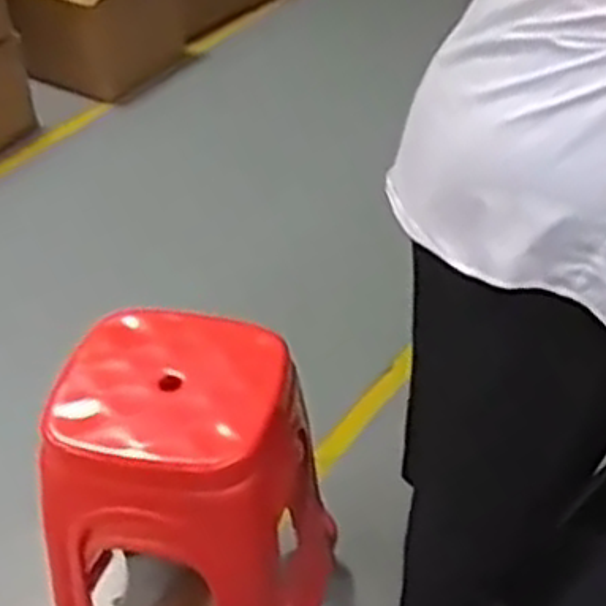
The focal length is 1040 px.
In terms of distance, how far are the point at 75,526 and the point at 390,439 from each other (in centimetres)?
73.4

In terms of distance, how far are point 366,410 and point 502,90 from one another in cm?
98.5

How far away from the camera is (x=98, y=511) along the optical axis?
1.229 metres

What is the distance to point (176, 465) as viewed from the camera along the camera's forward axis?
1.209m

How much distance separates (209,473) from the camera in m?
1.199

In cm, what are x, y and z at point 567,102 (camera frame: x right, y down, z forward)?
(24.5, -18.6, 96.1)

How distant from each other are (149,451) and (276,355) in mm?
224

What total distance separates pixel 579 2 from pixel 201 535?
74.5 centimetres

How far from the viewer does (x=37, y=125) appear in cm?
279.2

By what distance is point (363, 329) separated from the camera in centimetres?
211.4

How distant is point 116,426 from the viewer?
4.017 feet

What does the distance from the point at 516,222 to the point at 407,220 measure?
0.477ft

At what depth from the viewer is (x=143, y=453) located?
1.217 m

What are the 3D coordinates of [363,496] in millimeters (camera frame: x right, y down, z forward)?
(100, 324, 1726)

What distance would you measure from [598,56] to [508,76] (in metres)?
0.093

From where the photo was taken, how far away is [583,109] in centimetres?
95.7

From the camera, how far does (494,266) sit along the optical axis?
1014 millimetres

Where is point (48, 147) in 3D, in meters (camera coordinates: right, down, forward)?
(-0.623, -0.378, 2.720)
